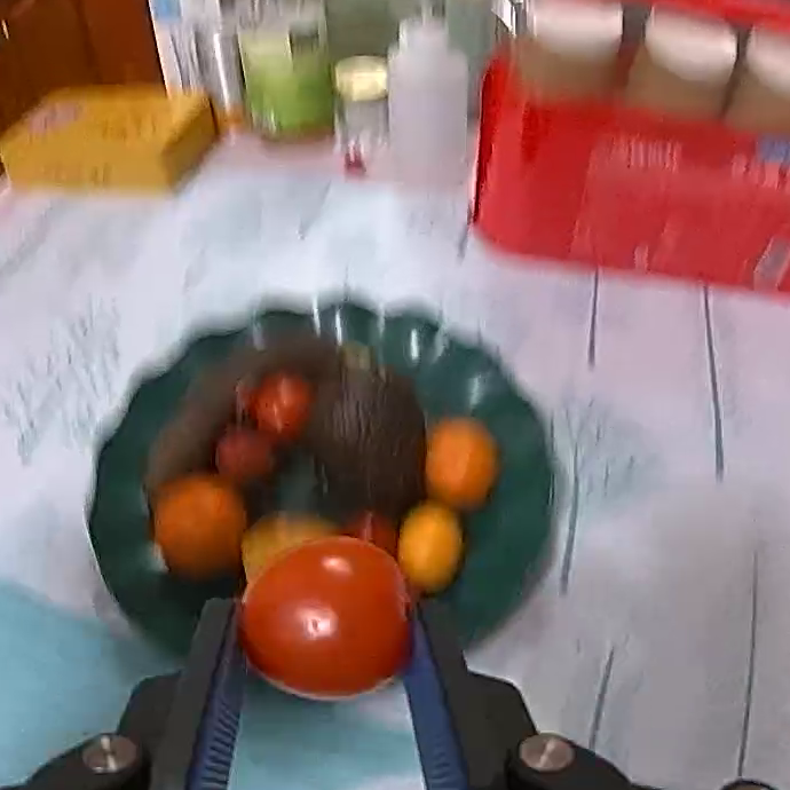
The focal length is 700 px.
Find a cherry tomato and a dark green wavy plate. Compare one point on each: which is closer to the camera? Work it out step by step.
Cherry tomato: pixel (323, 623), depth: about 10.8 cm
Dark green wavy plate: pixel (457, 376), depth: about 39.0 cm
Depths: 10.8 < 39.0
Closer: cherry tomato
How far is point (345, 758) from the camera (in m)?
0.293
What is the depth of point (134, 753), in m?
0.076
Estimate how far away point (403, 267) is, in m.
0.472
